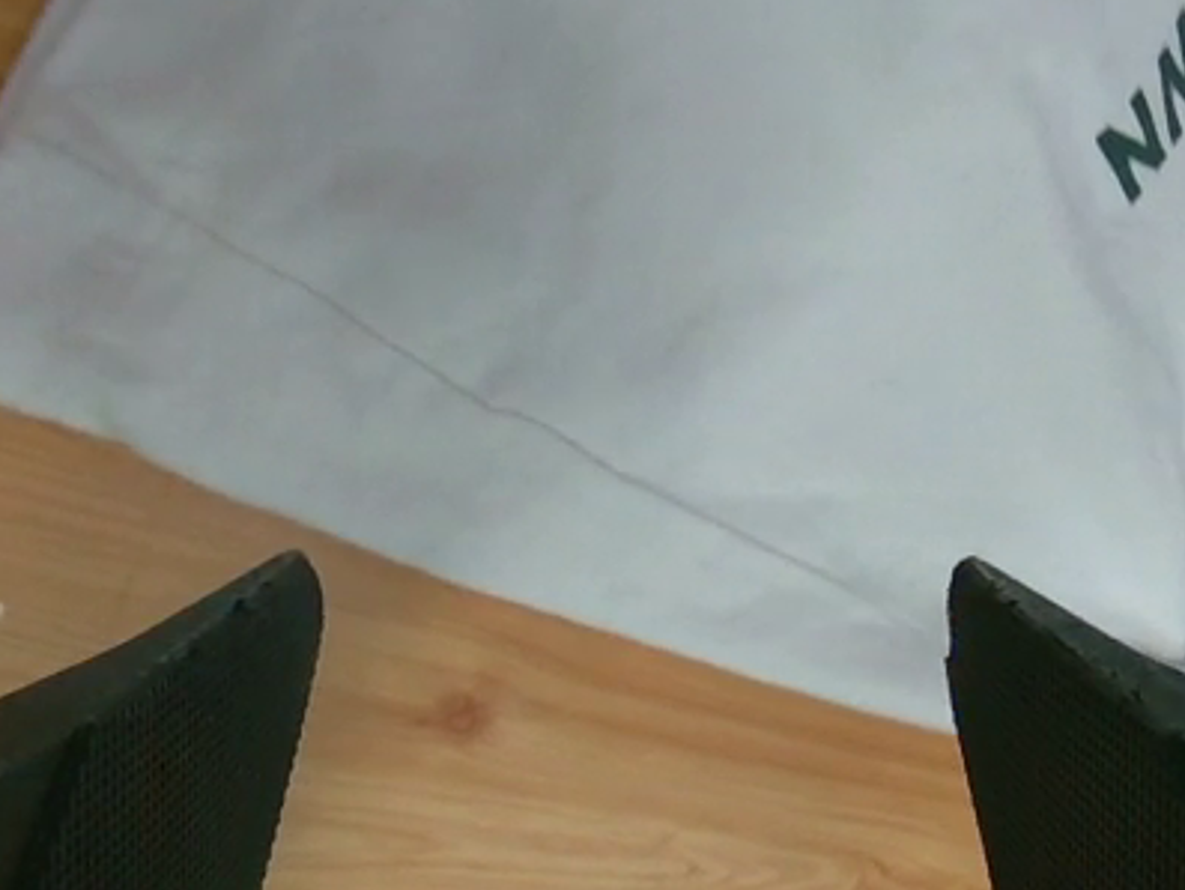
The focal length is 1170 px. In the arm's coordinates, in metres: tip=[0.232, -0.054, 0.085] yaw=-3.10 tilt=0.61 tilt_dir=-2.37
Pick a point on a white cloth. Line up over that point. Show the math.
White cloth: at (547, 156)
Where the gripper would land: (434, 375)
Error right in the picture ≈ 0.024 m
Error up in the picture ≈ 0.037 m
Picture right, in the arm's axes = (cos(yaw), sin(yaw)) = (cos(-3.10), sin(-3.10)) = (-0.999, -0.042)
Picture up, in the arm's axes = (-sin(yaw), cos(yaw)) = (0.042, -0.999)
Move = error right * picture right + error up * picture up = 0.024 * (-0.999, -0.042) + 0.037 * (0.042, -0.999) = (-0.022, -0.038) m
Goal = tip + move = (0.232, -0.054) + (-0.022, -0.038) = (0.210, -0.092) m
Distance to move = sqrt((-0.022)^2 + (-0.038)^2) = 0.044 m
Lined up before the move (within 0.02 m)? 0.044 >= 0.02, so no
